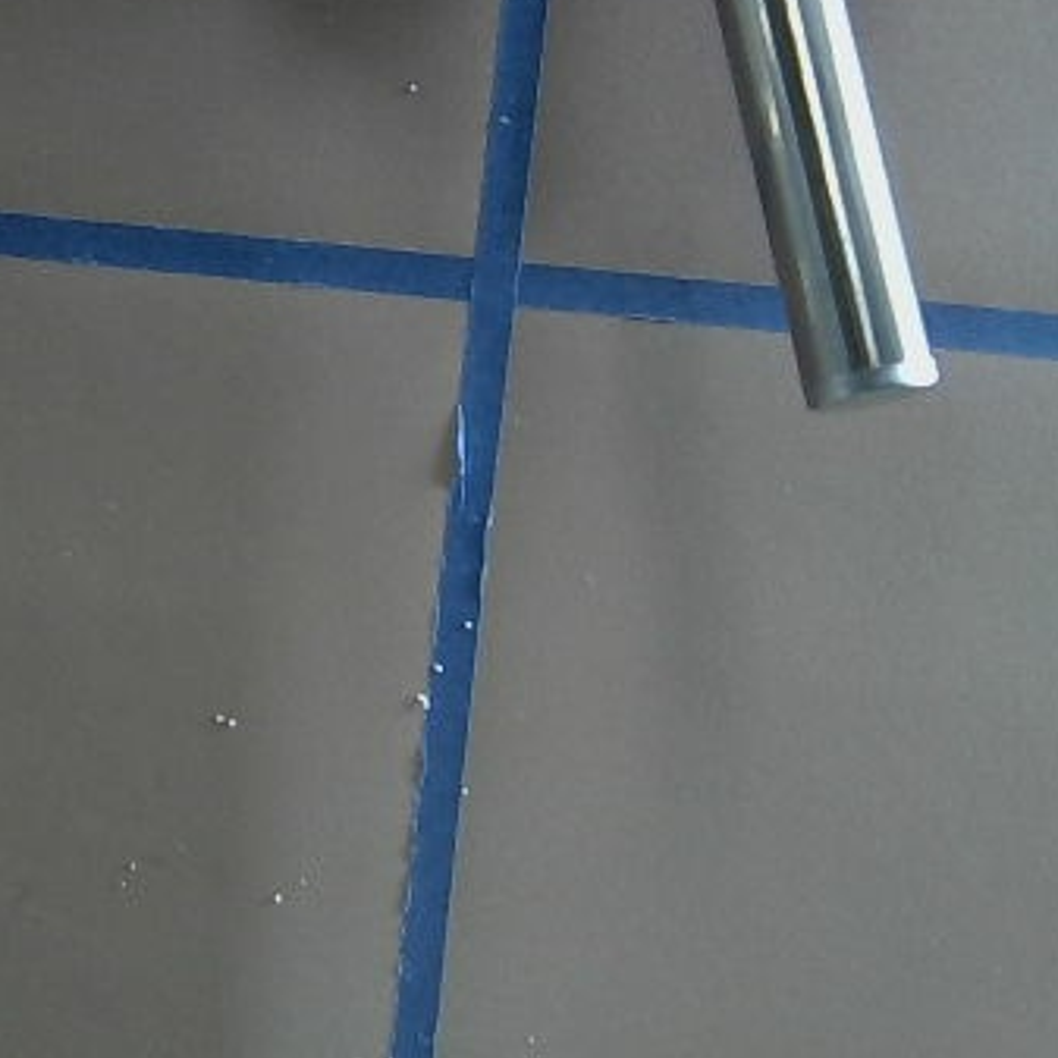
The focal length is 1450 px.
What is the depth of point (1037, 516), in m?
0.32
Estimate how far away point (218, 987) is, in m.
0.33
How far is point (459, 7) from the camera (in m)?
0.32
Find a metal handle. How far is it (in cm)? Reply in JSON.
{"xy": [817, 155], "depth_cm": 21.4}
